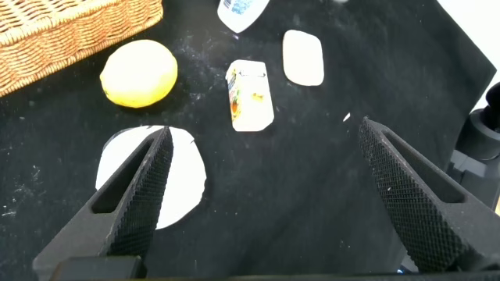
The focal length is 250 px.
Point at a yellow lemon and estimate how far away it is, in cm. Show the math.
Location: (139, 72)
Opposite edges: (105, 91), (173, 57)
Size in pixels = sqrt((173 - 105)^2 + (91 - 57)^2) = 76 px
Physical size: about 7.6 cm
Depth = focal length * physical size / size in pixels = 250 * 7.6 / 76 = 25.0 cm
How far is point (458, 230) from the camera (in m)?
0.068
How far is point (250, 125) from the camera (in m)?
0.306
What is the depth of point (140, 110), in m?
0.288
